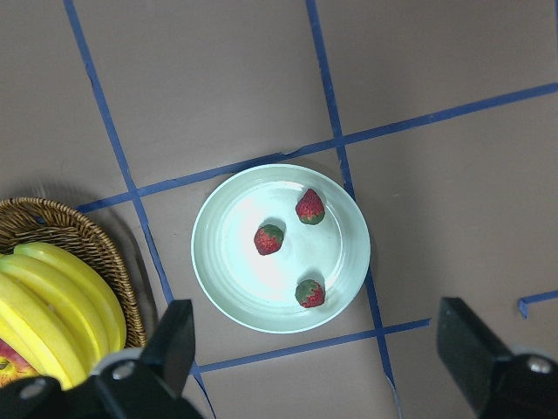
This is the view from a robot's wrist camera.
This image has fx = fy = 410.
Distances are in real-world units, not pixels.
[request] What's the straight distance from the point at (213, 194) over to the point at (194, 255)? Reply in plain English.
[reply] 7.4 centimetres
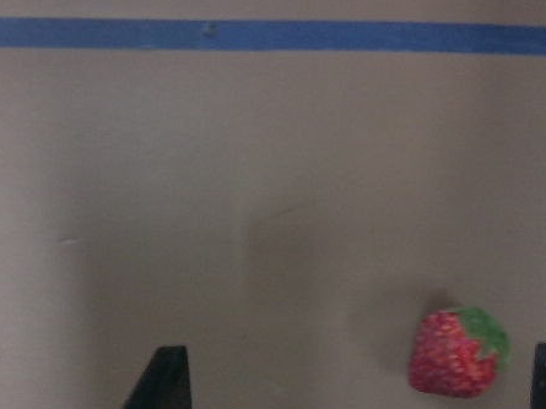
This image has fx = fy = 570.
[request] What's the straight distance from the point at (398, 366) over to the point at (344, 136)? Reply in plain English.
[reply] 9.2 centimetres
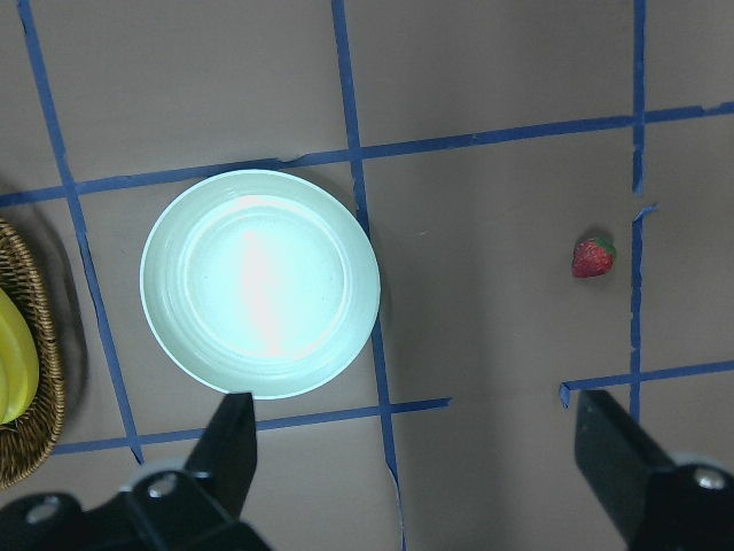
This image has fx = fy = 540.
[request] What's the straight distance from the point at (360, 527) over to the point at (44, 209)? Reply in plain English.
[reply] 41.5 centimetres
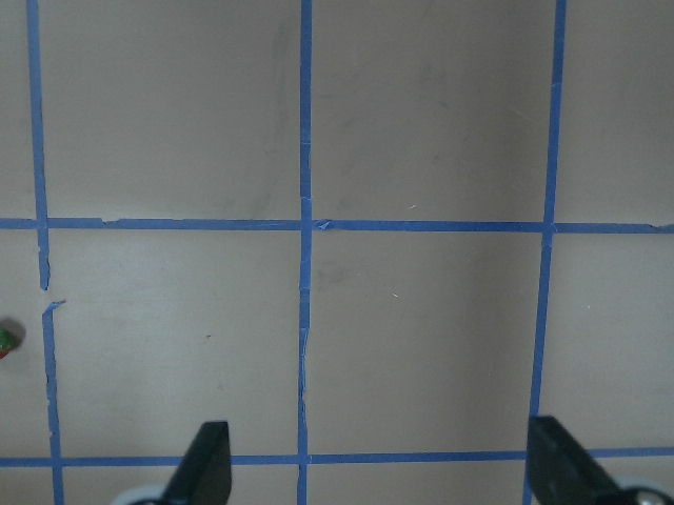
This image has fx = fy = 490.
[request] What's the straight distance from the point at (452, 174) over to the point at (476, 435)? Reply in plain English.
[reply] 26.8 centimetres
